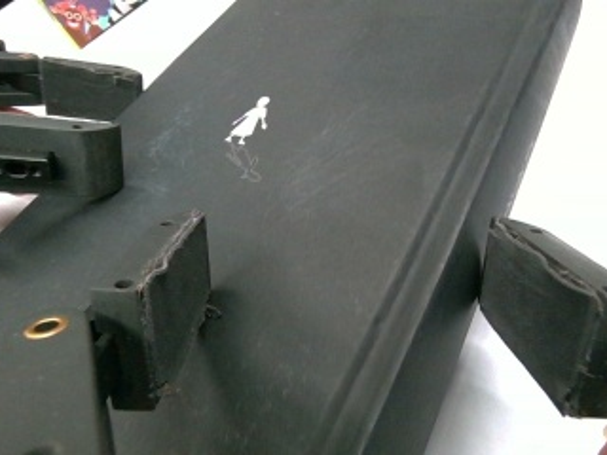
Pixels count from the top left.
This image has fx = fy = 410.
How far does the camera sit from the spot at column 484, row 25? 5.0in
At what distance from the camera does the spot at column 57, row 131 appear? 5.0in
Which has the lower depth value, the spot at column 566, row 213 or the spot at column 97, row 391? The spot at column 97, row 391
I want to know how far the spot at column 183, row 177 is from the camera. 5.2in
